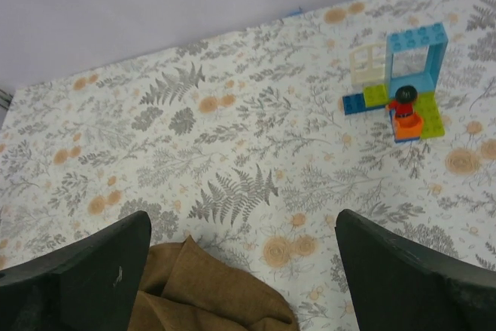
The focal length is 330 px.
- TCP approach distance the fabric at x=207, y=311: 6.3 centimetres
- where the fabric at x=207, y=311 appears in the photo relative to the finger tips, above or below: below
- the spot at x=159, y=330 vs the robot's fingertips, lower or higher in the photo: lower
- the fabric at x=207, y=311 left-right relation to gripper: left
